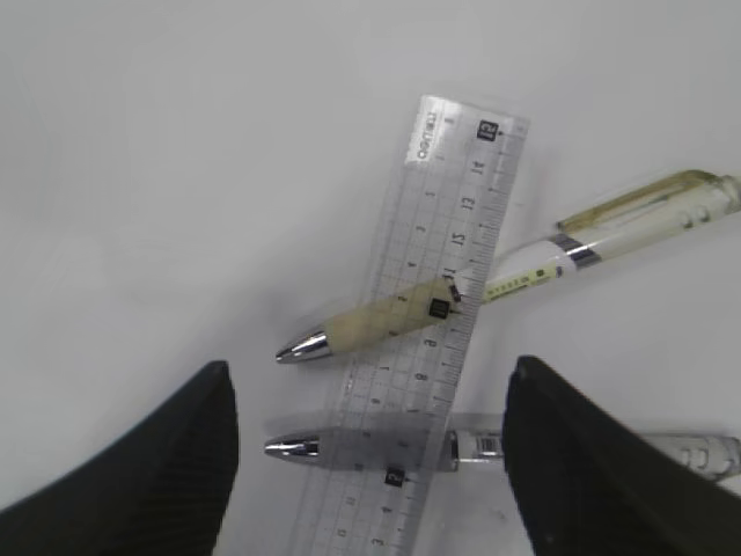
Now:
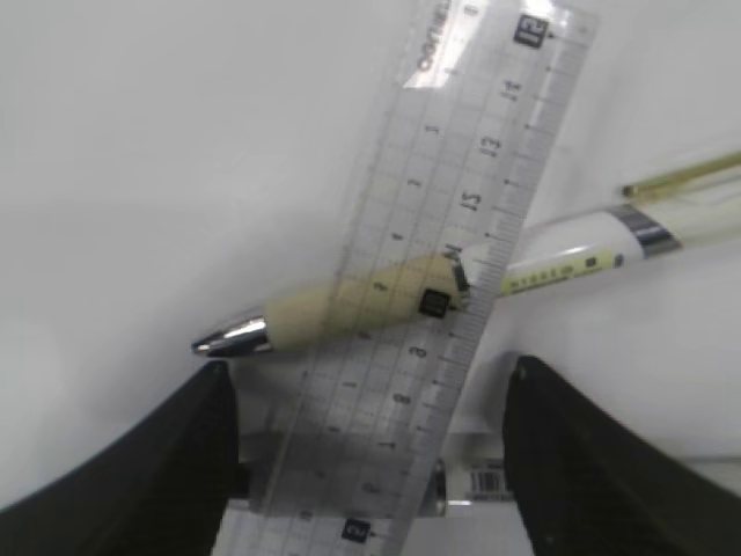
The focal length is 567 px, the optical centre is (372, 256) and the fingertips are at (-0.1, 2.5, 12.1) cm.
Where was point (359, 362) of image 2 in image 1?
[390, 352]
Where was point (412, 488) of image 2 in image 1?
[433, 442]
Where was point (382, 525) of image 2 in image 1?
[413, 472]
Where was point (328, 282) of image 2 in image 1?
[367, 297]
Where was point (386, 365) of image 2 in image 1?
[408, 353]
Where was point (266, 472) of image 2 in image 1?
[329, 436]
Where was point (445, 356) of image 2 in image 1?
[449, 345]
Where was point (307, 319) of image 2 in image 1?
[354, 324]
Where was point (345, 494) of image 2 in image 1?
[385, 449]
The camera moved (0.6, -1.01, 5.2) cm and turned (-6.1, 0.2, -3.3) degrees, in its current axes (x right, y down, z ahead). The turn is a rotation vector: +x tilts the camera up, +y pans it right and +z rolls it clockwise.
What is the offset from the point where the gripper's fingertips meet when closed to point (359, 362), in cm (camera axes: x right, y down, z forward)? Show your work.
Same point in image 1: (390, 352)
Lens distortion: small
Corrected for the turn = (390, 352) rotated by (6.1, -0.2, 3.3) degrees = (384, 292)
Shift in y = 292 - 362 = -70 px
Pixels from centre = 292 - 256 = 36 px
Depth = (focal length * move down - pixels from centre * move ahead) / shift = (567 * (-1.01) - 36 * 5.2) / (-70) = (-572.67 - 187.2) / (-70) = -759.87 / (-70) = 10.9 cm
Right of the camera = (x - centre x) * depth / focal length = (359 - 372) * 10.9 / 567 = -0.2 cm
Down from the camera = (y - centre y) * depth / focal length = (362 - 256) * 10.9 / 567 = 2.0 cm
Offset = (right, down, depth) - fingertips = (-0.2, 2.0, 10.9) - (-0.1, 2.5, 12.1) = (-0.1, -0.5, -1.2) cm
Between the fingers? yes
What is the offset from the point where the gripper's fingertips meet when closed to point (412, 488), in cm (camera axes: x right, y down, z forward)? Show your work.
Same point in image 1: (433, 442)
Lens distortion: small
Corrected for the turn = (433, 442) rotated by (6.1, -0.2, 3.3) degrees = (420, 380)
Shift in y = 380 - 488 = -108 px
Pixels from centre = 380 - 256 = 124 px
Depth = (focal length * move down - pixels from centre * move ahead) / shift = (567 * (-1.01) - 124 * 5.2) / (-108) = (-572.67 - 644.8) / (-108) = -1217.47 / (-108) = 11.3 cm
Right of the camera = (x - centre x) * depth / focal length = (412 - 372) * 11.3 / 567 = 0.8 cm
Down from the camera = (y - centre y) * depth / focal length = (488 - 256) * 11.3 / 567 = 4.6 cm
Offset = (right, down, depth) - fingertips = (0.8, 4.6, 11.3) - (-0.1, 2.5, 12.1) = (0.9, 2.1, -0.8) cm
Between the fingers? maybe
